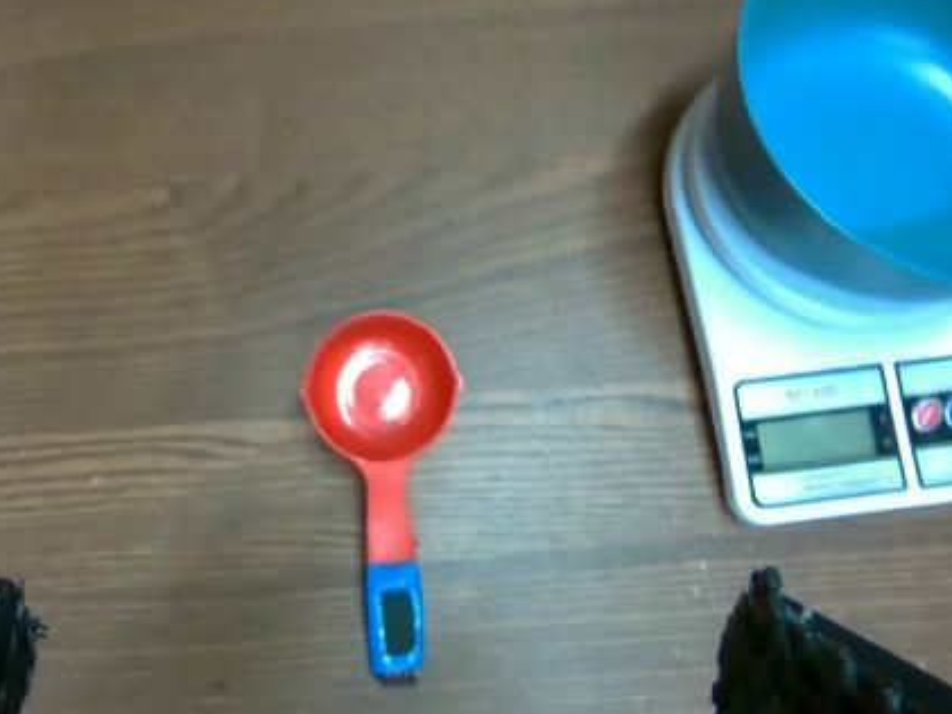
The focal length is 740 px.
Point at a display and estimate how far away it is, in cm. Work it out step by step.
Location: (817, 439)
Opposite edges: (761, 446), (874, 433)
Size in pixels = √((874 - 761)² + (446 - 433)²) = 114 px
Actual size ≈ 5.0 cm
Depth = focal length · actual size / size in pixels = 740 · 5.0 / 114 = 32.5 cm
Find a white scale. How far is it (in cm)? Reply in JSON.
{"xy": [887, 403], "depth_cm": 31.8}
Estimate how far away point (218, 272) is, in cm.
35.7
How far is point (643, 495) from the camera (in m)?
0.33
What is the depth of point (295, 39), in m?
0.39
